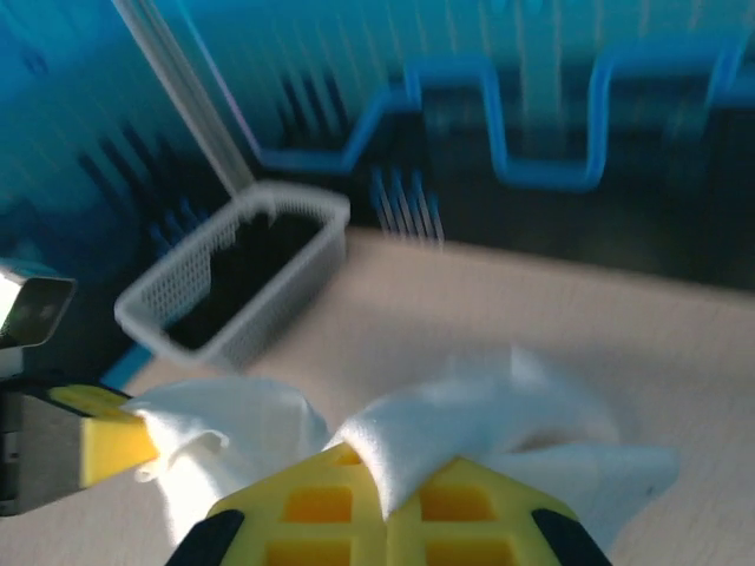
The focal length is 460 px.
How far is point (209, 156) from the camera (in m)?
0.872
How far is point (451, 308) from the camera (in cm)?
65.7
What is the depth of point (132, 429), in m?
0.232
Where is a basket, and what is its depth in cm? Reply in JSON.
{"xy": [177, 282], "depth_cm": 78.4}
